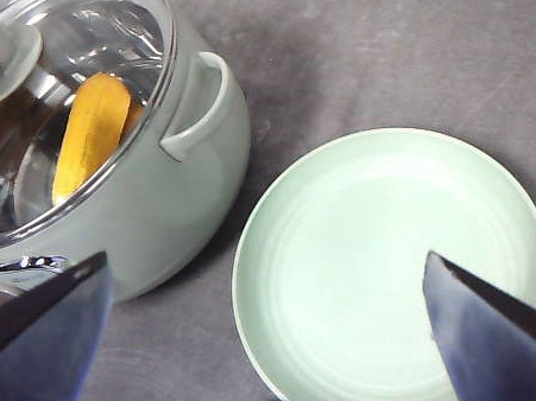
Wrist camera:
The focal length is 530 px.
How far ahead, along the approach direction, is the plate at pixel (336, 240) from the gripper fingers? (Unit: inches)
9
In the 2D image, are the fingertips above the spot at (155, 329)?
yes
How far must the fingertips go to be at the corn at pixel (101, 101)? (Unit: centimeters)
34
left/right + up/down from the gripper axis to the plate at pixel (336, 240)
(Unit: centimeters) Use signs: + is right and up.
[5, -12]
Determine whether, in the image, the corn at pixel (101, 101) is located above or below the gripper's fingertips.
above
